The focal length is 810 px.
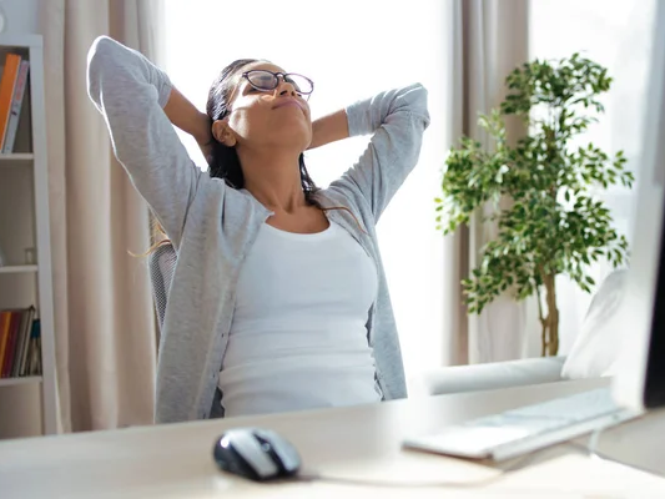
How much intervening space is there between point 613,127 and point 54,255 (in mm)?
2529

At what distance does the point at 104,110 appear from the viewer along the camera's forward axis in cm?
141

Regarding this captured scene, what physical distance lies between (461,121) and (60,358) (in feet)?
6.27

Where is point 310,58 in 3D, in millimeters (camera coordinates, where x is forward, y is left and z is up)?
(3341, 92, 787)

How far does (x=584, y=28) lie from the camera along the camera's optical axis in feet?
12.4

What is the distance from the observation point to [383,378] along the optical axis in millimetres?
1585

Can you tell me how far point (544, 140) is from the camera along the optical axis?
326 centimetres

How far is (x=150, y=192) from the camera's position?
4.69ft

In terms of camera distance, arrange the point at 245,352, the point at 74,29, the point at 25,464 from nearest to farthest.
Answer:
the point at 25,464 < the point at 245,352 < the point at 74,29

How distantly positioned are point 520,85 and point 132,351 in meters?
1.88

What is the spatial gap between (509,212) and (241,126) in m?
1.87

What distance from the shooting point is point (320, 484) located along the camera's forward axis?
2.28 ft

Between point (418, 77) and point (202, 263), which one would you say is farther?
point (418, 77)

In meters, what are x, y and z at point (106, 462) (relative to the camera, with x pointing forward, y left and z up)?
(0.78, 0.22, -0.20)

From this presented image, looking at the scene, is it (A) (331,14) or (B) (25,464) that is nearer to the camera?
(B) (25,464)

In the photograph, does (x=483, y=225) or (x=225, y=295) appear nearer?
(x=225, y=295)

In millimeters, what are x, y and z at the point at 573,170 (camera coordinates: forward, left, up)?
(3245, -958, 315)

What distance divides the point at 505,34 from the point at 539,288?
1149 mm

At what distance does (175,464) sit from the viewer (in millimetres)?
760

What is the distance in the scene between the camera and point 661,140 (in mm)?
541

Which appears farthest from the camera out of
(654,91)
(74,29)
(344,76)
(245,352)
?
(344,76)

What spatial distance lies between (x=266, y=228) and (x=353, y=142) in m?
1.95

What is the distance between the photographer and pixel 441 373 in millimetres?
2350
